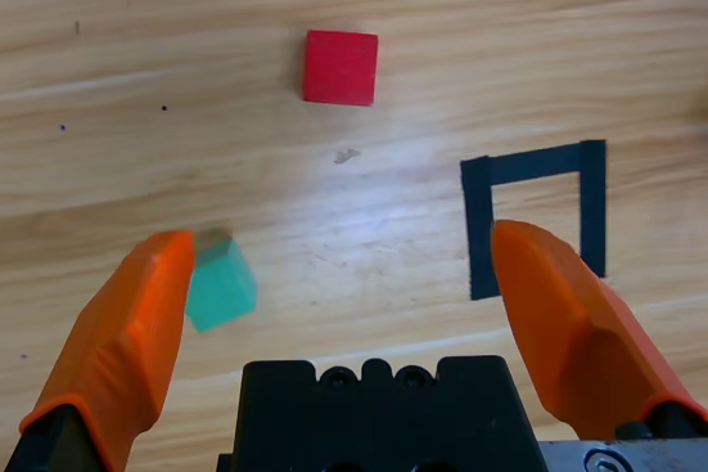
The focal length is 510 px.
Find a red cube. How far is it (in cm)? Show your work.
Position in the image: (342, 57)
Endpoints: (305, 65), (376, 70)
Size in pixels = √((376 − 305)² + (70 − 65)²) = 71 px
Actual size ≈ 4.0 cm
Depth = focal length × actual size ÷ size in pixels = 510 × 4.0 ÷ 71 = 28.7 cm
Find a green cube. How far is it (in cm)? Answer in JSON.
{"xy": [222, 287], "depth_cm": 31.1}
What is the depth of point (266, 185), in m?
0.340
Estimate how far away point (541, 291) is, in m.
0.114
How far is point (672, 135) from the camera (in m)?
0.346
